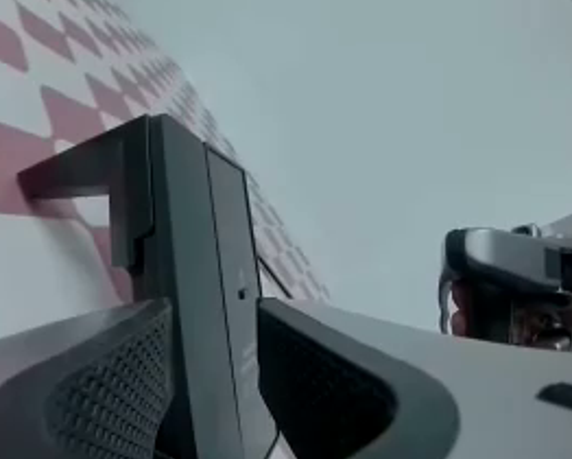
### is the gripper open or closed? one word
Closed

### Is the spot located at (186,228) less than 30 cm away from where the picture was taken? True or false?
true

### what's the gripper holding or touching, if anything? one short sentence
It's gripping a dark grey, flat-sided plastic object between its fingers.

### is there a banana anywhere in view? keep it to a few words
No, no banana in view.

